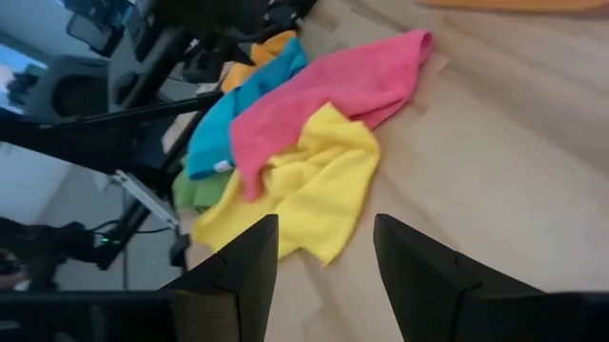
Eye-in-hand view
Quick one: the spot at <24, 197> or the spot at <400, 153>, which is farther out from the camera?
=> spot at <24, 197>
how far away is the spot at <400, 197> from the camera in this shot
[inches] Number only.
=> 12.3
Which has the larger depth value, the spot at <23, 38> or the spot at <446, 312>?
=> spot at <23, 38>
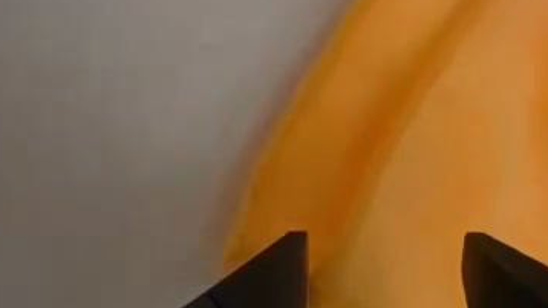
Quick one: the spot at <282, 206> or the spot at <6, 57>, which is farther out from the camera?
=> spot at <282, 206>
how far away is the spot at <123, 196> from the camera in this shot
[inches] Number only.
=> 4.2
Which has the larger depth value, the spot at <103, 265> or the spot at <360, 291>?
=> spot at <360, 291>
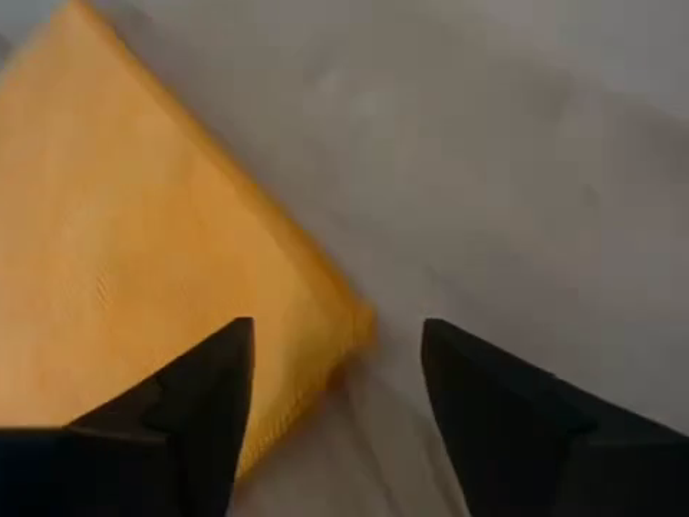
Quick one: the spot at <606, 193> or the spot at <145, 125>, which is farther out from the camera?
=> spot at <145, 125>
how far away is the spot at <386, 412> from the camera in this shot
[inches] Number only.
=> 4.9
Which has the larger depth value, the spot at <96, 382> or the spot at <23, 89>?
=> spot at <23, 89>
